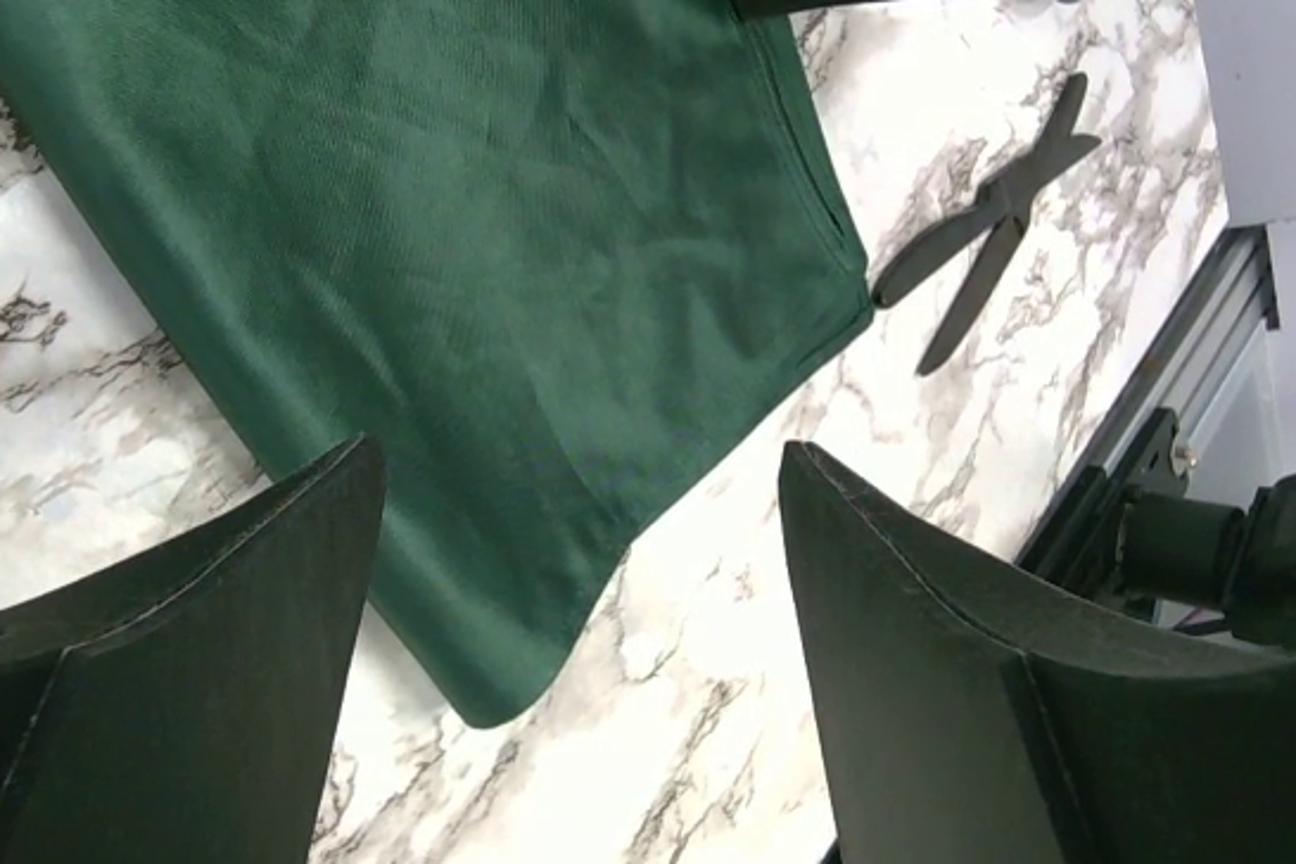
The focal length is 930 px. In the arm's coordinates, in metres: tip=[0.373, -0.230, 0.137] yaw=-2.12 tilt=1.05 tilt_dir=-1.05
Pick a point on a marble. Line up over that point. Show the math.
Marble: at (39, 440)
Where the gripper would land: (306, 418)
Error right in the image: about -0.059 m
Error up in the image: about -0.002 m
Image right, in the arm's axes = (cos(yaw), sin(yaw)) = (cos(-2.12), sin(-2.12)) = (-0.522, -0.853)
Image up, in the arm's axes = (-sin(yaw), cos(yaw)) = (0.853, -0.522)
Move = error right * image right + error up * image up = -0.059 * (-0.522, -0.853) + (-0.002) * (0.853, -0.522) = (0.029, 0.051) m
Target = tip + move = (0.373, -0.230) + (0.029, 0.051) = (0.402, -0.179) m
Distance to move = sqrt(0.029^2 + 0.051^2) = 0.059 m
Already lined up (within 0.02 m)? 0.059 >= 0.02, so no
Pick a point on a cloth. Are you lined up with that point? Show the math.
Cloth: at (378, 55)
Where the gripper would land: (306, 418)
Error right in the image: about 0.019 m
Error up in the image: about 0.095 m
Image right, in the arm's axes = (cos(yaw), sin(yaw)) = (cos(-2.12), sin(-2.12)) = (-0.522, -0.853)
Image up, in the arm's axes = (-sin(yaw), cos(yaw)) = (0.853, -0.522)
Move = error right * image right + error up * image up = 0.019 * (-0.522, -0.853) + 0.095 * (0.853, -0.522) = (0.071, -0.066) m
Target = tip + move = (0.373, -0.230) + (0.071, -0.066) = (0.444, -0.296) m
Distance to move = sqrt(0.071^2 + (-0.066)^2) = 0.097 m
Lined up (within 0.02 m)? 0.097 >= 0.02, so no
